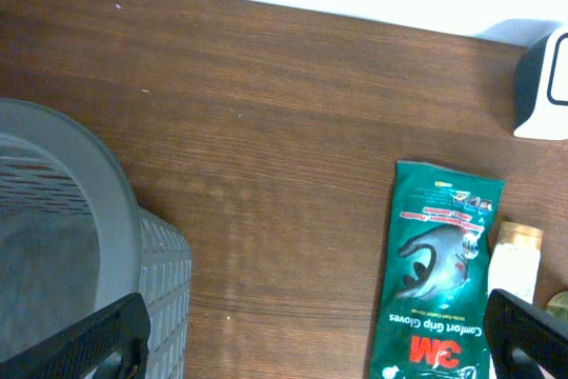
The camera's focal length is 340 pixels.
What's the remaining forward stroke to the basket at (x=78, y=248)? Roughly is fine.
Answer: 25 centimeters.
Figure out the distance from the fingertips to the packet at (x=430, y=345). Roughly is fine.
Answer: 37 centimeters.
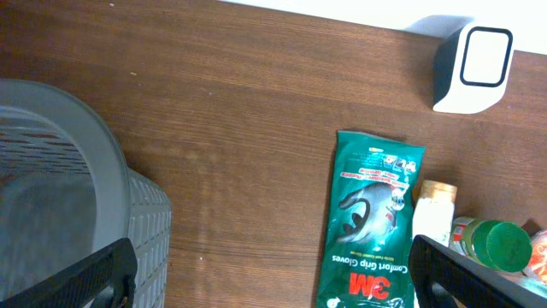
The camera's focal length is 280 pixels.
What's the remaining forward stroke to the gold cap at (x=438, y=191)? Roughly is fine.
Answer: 28 centimeters.
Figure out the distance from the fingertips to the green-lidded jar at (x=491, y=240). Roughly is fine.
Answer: 41 centimeters.
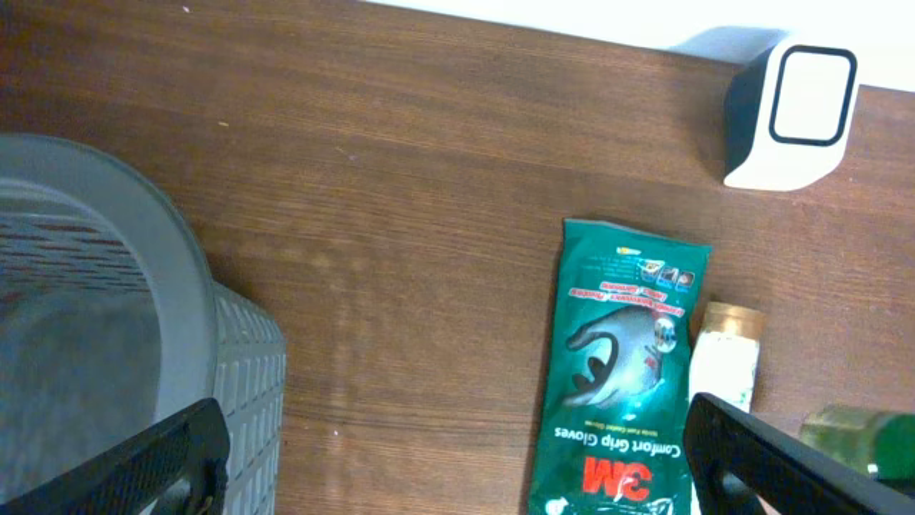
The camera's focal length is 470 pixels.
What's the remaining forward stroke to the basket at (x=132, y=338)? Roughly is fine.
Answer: 25 centimeters.
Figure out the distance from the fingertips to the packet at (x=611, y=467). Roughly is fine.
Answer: 37 centimeters.
